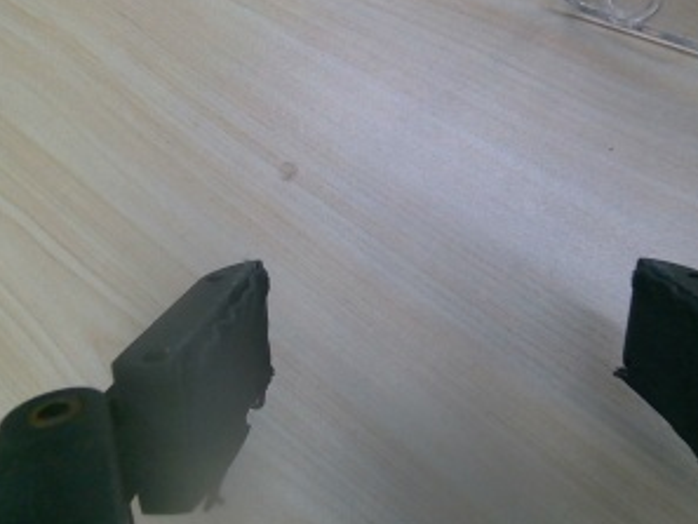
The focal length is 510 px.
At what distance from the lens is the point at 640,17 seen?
0.428 ft

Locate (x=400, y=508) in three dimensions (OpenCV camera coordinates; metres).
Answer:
(0.013, 0.063, 0.129)

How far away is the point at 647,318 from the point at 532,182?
57 millimetres

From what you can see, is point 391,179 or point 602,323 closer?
point 602,323

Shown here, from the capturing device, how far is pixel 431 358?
0.134m

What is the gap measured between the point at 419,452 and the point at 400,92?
10.2 cm

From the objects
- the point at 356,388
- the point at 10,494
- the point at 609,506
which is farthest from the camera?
the point at 356,388

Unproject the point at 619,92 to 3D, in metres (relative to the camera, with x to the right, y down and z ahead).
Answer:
(0.072, -0.045, 0.129)

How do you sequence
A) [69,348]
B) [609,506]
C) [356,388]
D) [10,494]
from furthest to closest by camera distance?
[69,348] > [356,388] > [609,506] > [10,494]

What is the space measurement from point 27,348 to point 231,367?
13.0 cm

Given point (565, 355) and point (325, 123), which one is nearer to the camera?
point (565, 355)

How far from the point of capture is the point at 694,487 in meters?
0.107

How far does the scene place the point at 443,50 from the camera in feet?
0.491

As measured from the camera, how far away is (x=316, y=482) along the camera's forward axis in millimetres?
138

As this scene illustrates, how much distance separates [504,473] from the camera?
12.2 centimetres

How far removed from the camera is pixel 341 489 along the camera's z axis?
0.135 m

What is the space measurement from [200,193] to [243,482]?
0.291ft

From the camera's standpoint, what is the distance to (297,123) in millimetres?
162

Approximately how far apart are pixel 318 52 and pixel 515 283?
96 mm

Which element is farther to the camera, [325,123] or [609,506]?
[325,123]

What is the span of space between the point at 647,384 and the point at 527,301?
0.142 feet

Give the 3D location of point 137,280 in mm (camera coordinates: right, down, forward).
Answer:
(-67, 6, 172)

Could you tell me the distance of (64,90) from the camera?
200mm
